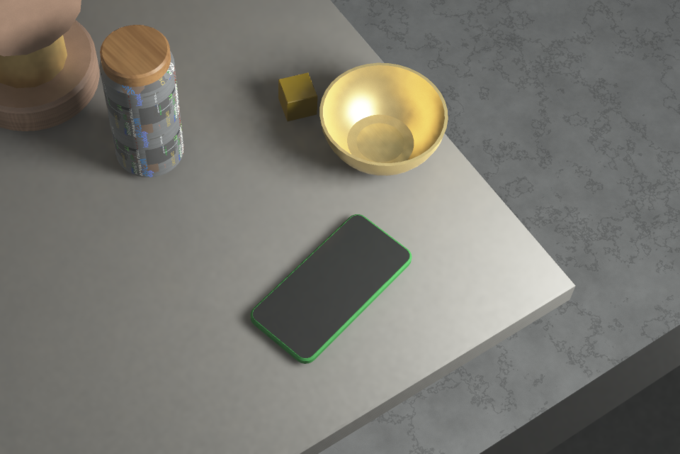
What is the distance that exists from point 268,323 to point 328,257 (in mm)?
85

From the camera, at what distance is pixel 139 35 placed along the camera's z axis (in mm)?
1066

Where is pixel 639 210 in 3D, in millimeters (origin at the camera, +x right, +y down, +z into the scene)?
(512, -28, 2143)

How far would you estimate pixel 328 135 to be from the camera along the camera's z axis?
3.746ft

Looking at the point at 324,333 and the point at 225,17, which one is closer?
the point at 324,333

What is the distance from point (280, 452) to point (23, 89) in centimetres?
42.5

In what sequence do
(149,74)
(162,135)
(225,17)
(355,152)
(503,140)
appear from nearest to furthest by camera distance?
(149,74), (162,135), (355,152), (225,17), (503,140)

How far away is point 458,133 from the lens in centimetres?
221.4

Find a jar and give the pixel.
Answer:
(142, 100)

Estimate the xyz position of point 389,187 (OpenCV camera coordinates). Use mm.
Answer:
(46, -37, 1175)

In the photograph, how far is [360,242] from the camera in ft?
3.715

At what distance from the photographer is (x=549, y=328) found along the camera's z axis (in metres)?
2.016

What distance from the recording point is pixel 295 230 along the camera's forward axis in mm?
1146

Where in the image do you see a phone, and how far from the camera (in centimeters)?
(331, 288), 110.6 centimeters

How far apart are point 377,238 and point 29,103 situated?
13.71 inches

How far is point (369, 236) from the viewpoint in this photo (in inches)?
44.73

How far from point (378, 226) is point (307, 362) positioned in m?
0.155

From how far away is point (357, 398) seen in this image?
3.480ft
